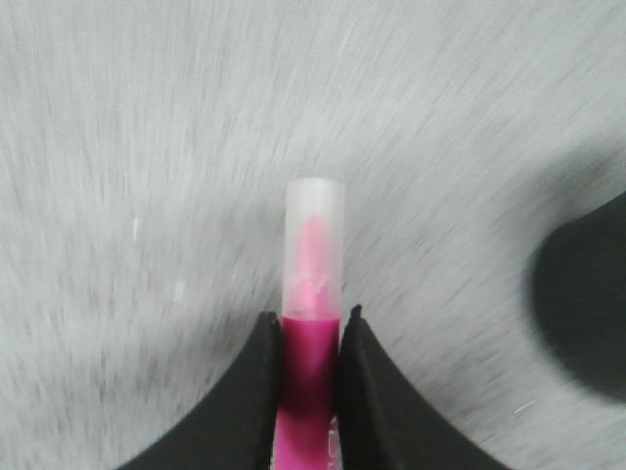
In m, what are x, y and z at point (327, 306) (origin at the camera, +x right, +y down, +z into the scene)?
(0.003, 0.020, 0.107)

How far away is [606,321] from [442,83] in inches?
5.73

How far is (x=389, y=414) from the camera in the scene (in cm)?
7.5

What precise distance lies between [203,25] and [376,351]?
23.3cm

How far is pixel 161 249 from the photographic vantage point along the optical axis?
23.0cm

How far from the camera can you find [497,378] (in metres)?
0.21

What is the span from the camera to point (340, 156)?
24.9cm

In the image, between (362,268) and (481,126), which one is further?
(481,126)

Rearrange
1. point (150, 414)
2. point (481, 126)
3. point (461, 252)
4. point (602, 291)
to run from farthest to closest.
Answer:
point (481, 126) → point (461, 252) → point (150, 414) → point (602, 291)

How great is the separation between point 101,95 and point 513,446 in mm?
259

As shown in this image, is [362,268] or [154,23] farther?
[154,23]

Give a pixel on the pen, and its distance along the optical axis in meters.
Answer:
(311,294), 0.107 meters

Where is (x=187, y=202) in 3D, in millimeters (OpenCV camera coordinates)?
(-62, -7, 239)

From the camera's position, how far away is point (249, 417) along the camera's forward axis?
2.85 inches

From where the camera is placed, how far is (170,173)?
244 millimetres

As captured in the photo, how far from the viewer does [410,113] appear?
10.15 inches

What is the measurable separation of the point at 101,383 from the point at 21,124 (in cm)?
13.9

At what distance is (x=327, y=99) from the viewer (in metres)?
0.26
